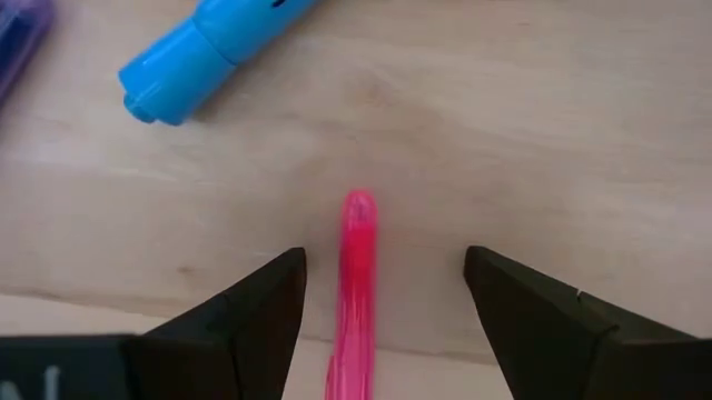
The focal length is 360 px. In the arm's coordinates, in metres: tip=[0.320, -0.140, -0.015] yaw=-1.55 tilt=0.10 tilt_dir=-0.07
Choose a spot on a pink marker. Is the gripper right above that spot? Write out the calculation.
Pink marker: at (356, 290)
Spot straight below the gripper: (392, 265)
Error right in the picture ≈ -0.011 m
Error up in the picture ≈ -0.005 m
Picture right, in the arm's axes = (cos(yaw), sin(yaw)) = (cos(-1.55), sin(-1.55)) = (0.021, -1.000)
Picture up, in the arm's axes = (-sin(yaw), cos(yaw)) = (1.000, 0.021)
Move = error right × picture right + error up × picture up = -0.011 × (0.021, -1.000) + (-0.005) × (1.000, 0.021) = (-0.005, 0.011) m
Target = tip + move = (0.320, -0.140) + (-0.005, 0.011) = (0.315, -0.129) m
Distance to move = √((-0.005)² + 0.011²) = 0.012 m
Lined up (within 0.02 m)? 0.012 < 0.02, so yes
